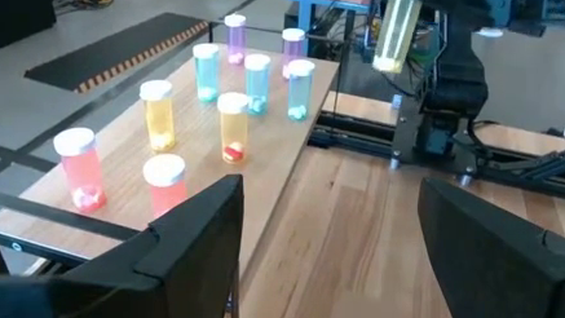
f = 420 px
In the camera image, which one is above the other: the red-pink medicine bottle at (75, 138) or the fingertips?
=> The red-pink medicine bottle at (75, 138) appears above the fingertips in the camera image.
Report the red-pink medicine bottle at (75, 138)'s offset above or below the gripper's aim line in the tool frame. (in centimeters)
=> Shift 5.7 cm down.
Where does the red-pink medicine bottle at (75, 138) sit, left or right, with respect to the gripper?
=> I'd say left.
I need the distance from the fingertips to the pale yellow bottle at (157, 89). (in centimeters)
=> 30.7 cm, roughly.
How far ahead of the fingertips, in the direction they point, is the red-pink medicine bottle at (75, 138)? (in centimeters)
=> That'd be 18.0 cm.
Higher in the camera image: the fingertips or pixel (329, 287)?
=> The fingertips are higher in the camera image.
